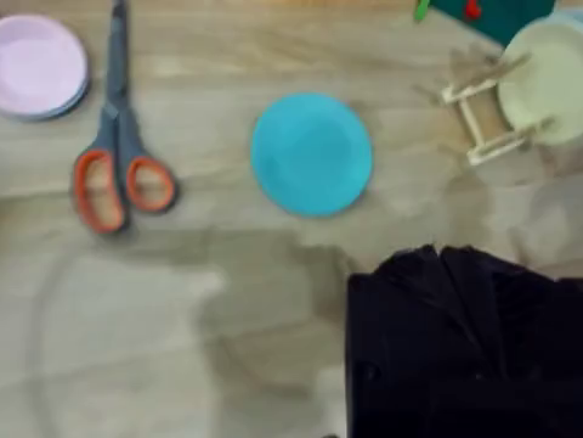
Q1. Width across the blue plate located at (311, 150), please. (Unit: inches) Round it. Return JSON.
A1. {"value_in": 4}

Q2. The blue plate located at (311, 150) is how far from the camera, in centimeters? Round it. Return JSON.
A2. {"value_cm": 41}

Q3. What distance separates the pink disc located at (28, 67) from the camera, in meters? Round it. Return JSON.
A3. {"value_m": 0.35}

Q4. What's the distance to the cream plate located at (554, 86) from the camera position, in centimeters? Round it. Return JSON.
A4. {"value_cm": 42}

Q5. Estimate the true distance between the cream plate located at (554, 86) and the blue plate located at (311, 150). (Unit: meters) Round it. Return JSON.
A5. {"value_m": 0.24}

